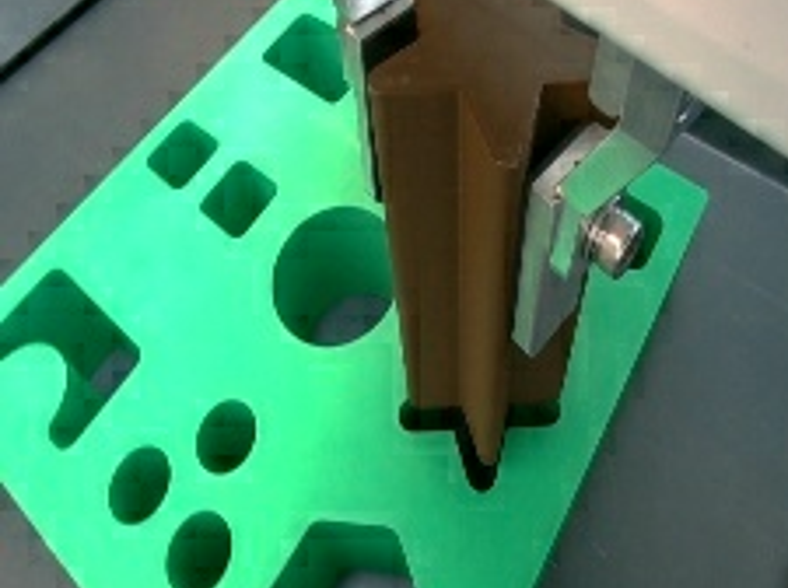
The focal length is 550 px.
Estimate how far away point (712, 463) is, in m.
0.232
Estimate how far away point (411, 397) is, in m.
0.181
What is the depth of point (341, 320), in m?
0.267
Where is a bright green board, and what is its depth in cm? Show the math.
Location: (215, 544)
Edges: (39, 256), (556, 537)
Apparent span = √((556 − 39)² + (537 − 256)²) = 588 px
Actual span ≈ 22.9 cm
Distance from the camera = focal length × actual span / apparent span = 550 × 22.9 / 588 = 21.4 cm
